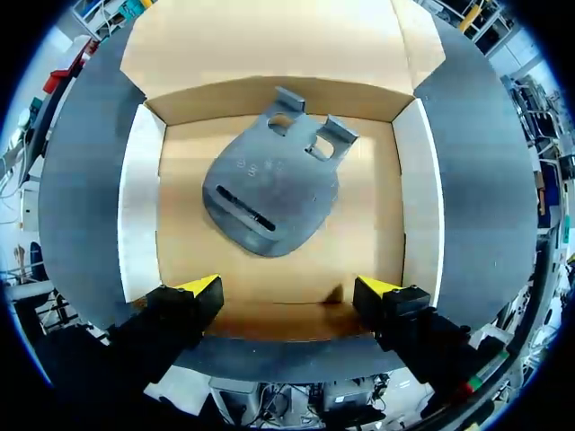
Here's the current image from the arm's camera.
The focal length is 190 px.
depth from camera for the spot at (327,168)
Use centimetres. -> Roughly 10.3 centimetres from the viewpoint.
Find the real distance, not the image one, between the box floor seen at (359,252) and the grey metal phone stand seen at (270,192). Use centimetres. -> Roughly 6.9 centimetres.
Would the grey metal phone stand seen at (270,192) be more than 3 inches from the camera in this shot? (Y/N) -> Y.
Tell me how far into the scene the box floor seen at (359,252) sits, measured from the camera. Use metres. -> Around 0.117 metres.
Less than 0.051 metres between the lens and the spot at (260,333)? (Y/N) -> N.
